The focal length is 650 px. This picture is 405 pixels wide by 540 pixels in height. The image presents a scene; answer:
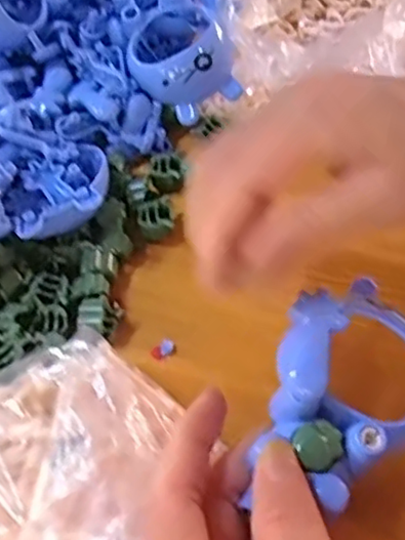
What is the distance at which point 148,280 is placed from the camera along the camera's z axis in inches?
12.55

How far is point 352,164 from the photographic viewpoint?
0.205m

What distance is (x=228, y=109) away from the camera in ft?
1.204

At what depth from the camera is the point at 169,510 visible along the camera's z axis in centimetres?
20.6

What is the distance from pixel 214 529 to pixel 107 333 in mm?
109

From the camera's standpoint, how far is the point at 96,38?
0.373m

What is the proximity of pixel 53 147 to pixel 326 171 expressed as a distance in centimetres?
17.1

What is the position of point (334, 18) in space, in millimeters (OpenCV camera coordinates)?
(87, -166, 411)

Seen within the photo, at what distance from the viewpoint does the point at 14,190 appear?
0.324 metres

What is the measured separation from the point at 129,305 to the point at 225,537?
125mm

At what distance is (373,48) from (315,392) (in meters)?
0.217

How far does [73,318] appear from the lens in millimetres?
296

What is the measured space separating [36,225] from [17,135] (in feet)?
0.184

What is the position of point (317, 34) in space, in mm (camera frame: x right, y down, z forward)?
(75, -154, 408)

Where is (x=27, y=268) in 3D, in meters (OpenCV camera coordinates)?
(-0.082, -0.001, 0.314)

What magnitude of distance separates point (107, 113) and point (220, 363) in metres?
0.149

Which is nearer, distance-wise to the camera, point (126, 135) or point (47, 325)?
point (47, 325)

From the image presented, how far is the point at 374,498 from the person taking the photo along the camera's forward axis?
9.98 inches

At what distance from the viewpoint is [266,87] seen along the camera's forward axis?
1.174 feet
